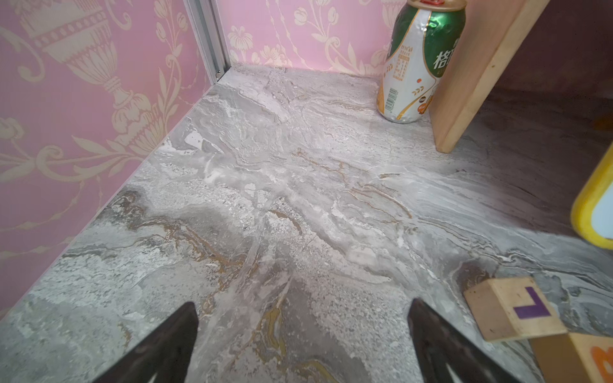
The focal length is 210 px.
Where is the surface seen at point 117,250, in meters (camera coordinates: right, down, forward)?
(-0.161, 0.050, 0.186)

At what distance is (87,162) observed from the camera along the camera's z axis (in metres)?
0.248

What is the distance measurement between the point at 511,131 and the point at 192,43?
500 mm

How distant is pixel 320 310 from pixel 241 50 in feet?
1.472

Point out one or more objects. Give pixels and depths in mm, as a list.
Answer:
- green can [421, 60]: 220 mm

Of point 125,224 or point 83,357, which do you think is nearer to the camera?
point 83,357

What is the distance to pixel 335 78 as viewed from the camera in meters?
0.362

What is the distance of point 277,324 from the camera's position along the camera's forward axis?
151 mm

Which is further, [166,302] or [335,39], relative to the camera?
[335,39]

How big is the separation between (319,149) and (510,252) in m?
0.198

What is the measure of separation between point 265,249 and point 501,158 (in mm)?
277

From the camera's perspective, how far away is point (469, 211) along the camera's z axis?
203 mm

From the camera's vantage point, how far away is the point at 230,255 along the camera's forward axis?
181mm

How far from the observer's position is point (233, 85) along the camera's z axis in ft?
1.163

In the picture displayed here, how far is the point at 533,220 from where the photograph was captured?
0.647ft

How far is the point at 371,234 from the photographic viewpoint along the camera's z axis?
19.1cm

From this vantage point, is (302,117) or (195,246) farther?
(302,117)

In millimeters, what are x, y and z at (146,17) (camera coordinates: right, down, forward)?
(-212, -215, 289)
